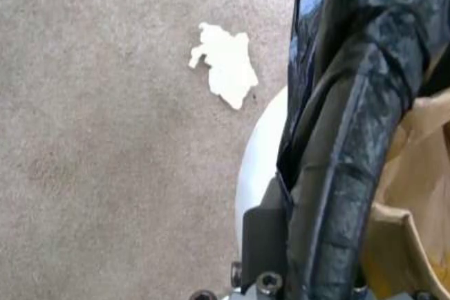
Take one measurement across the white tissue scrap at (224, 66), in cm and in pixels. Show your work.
Actual size ≈ 10.4 cm
Edge pixels: (192, 56), (256, 76)
Apparent size = √((256 - 192)² + (76 - 56)²) = 67 px
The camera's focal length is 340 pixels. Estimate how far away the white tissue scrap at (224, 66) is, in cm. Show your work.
Distance = focal length · actual size / apparent size = 340 · 10.4 / 67 = 52.8 cm
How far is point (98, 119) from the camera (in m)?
0.438
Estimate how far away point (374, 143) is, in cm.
7.8
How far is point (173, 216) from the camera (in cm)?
45.1
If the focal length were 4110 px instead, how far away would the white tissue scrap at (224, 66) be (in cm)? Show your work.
Distance = focal length · actual size / apparent size = 4110 · 10.4 / 67 = 638.0 cm
